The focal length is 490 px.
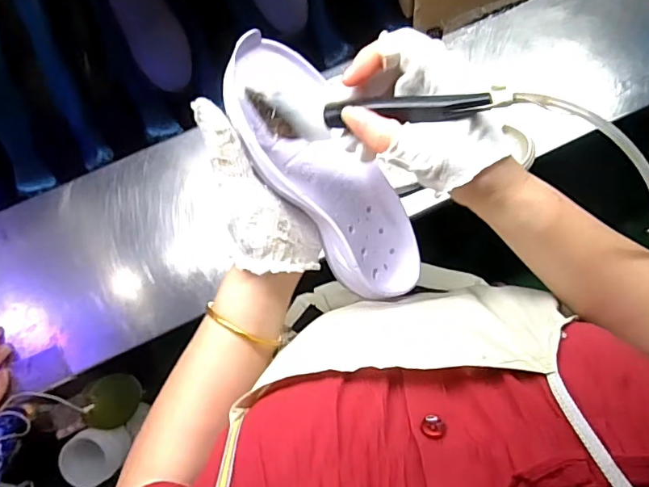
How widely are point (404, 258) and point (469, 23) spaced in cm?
43.8

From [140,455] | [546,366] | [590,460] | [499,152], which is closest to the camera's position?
[590,460]

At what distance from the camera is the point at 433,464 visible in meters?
0.23

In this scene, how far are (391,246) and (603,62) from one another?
488 mm

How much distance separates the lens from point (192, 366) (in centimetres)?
37.3

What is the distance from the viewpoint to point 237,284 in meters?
0.36

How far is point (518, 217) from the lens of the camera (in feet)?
0.95

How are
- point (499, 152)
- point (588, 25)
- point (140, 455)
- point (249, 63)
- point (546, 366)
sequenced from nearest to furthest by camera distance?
1. point (546, 366)
2. point (499, 152)
3. point (249, 63)
4. point (140, 455)
5. point (588, 25)

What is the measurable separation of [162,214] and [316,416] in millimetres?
497

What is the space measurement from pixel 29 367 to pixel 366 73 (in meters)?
0.63

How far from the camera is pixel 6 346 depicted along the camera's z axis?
0.70 meters

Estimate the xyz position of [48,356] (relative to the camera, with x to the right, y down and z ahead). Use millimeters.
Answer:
(-351, 145, 703)

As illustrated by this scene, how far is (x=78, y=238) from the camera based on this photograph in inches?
27.93

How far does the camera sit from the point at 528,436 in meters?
0.22

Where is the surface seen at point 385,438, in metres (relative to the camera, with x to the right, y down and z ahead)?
(0.033, 0.099, 0.252)

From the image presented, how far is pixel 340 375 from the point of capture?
280 mm

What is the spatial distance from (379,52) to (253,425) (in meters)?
0.22

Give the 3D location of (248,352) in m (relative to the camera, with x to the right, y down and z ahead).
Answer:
(-0.052, 0.078, 0.368)

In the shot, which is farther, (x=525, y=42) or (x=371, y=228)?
(x=525, y=42)

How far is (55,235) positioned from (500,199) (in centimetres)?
62.6

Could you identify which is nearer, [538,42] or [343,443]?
[343,443]

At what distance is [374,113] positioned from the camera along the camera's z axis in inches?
11.00
